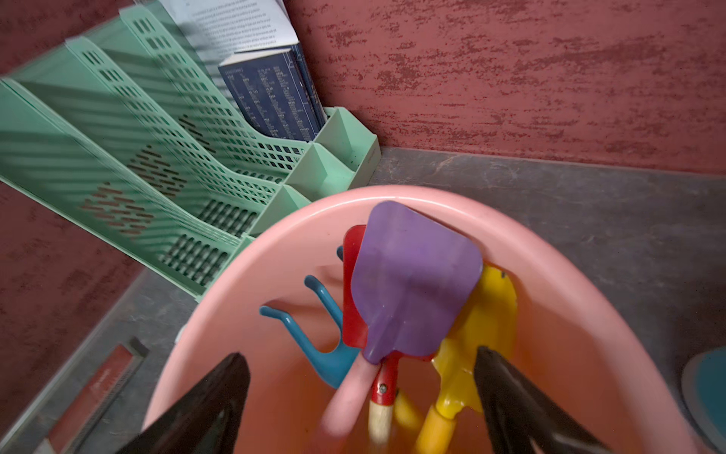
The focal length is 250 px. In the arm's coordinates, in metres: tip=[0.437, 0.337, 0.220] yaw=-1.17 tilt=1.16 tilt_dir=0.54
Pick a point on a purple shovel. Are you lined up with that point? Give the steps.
Purple shovel: pixel (413, 282)
Where the gripper would land if it went straight down: (408, 403)
Offset right in the picture ≈ 0.020 m
Offset up in the picture ≈ 0.052 m
Picture right, in the arm's axes = (cos(yaw), sin(yaw)) = (cos(-1.17), sin(-1.17)) = (0.390, -0.921)
Picture up, in the arm's axes = (-sin(yaw), cos(yaw)) = (0.921, 0.390)
Move = offset right * picture right + offset up * picture up = 0.020 * (0.390, -0.921) + 0.052 * (0.921, 0.390) = (0.056, 0.002) m
Goal = tip + move = (0.437, 0.337) + (0.056, 0.002) = (0.493, 0.339) m
Distance to move = sqrt(0.056^2 + 0.002^2) = 0.056 m
Lined up (within 0.02 m)? 0.056 >= 0.02, so no
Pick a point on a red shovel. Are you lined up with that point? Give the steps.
Red shovel: pixel (351, 275)
Where the gripper would land if it went straight down: (408, 403)
Offset right in the picture ≈ -0.023 m
Offset up in the picture ≈ 0.066 m
Picture right, in the arm's axes = (cos(yaw), sin(yaw)) = (cos(-1.17), sin(-1.17)) = (0.390, -0.921)
Picture up, in the arm's axes = (-sin(yaw), cos(yaw)) = (0.921, 0.390)
Move = offset right * picture right + offset up * picture up = -0.023 * (0.390, -0.921) + 0.066 * (0.921, 0.390) = (0.052, 0.047) m
Goal = tip + move = (0.437, 0.337) + (0.052, 0.047) = (0.489, 0.384) m
Distance to move = sqrt(0.052^2 + 0.047^2) = 0.070 m
Lined up (within 0.02 m)? 0.070 >= 0.02, so no
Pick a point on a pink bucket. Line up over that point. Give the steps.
Pink bucket: pixel (570, 334)
Where the gripper would land if it went straight down: (408, 403)
Offset right in the picture ≈ 0.083 m
Offset up in the picture ≈ 0.013 m
Picture right, in the arm's axes = (cos(yaw), sin(yaw)) = (cos(-1.17), sin(-1.17)) = (0.390, -0.921)
Picture up, in the arm's axes = (-sin(yaw), cos(yaw)) = (0.921, 0.390)
Move = offset right * picture right + offset up * picture up = 0.083 * (0.390, -0.921) + 0.013 * (0.921, 0.390) = (0.044, -0.071) m
Goal = tip + move = (0.437, 0.337) + (0.044, -0.071) = (0.481, 0.266) m
Distance to move = sqrt(0.044^2 + (-0.071)^2) = 0.084 m
Lined up already (within 0.02 m)? 0.084 >= 0.02, so no
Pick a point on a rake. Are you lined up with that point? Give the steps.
Rake: pixel (330, 361)
Where the gripper would land if it went straight down: (408, 403)
Offset right in the picture ≈ -0.053 m
Offset up in the picture ≈ 0.024 m
Picture right, in the arm's axes = (cos(yaw), sin(yaw)) = (cos(-1.17), sin(-1.17)) = (0.390, -0.921)
Picture up, in the arm's axes = (-sin(yaw), cos(yaw)) = (0.921, 0.390)
Move = offset right * picture right + offset up * picture up = -0.053 * (0.390, -0.921) + 0.024 * (0.921, 0.390) = (0.001, 0.058) m
Goal = tip + move = (0.437, 0.337) + (0.001, 0.058) = (0.438, 0.395) m
Distance to move = sqrt(0.001^2 + 0.058^2) = 0.058 m
Lined up (within 0.02 m)? 0.058 >= 0.02, so no
